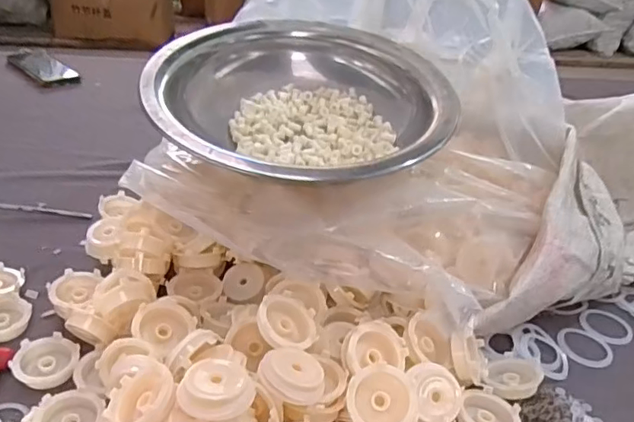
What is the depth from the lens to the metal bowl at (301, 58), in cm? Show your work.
Edges: (139, 100), (460, 100)
Physical span across the view ≈ 33.3 cm
Apparent span = 460 - 139 = 321 px
Focal length ≈ 560 px
Depth = focal length * physical span / apparent span = 560 * 33.3 / 321 = 58.1 cm
